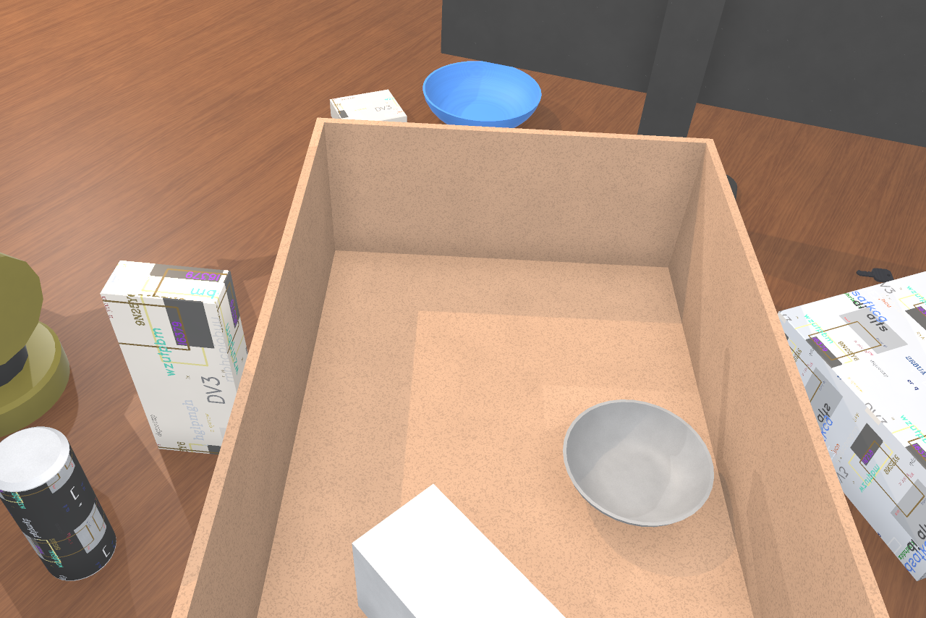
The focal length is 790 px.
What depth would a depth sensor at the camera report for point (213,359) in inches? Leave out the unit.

24.1

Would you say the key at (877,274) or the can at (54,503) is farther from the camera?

key

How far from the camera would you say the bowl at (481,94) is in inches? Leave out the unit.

45.7

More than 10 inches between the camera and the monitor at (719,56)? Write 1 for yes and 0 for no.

1

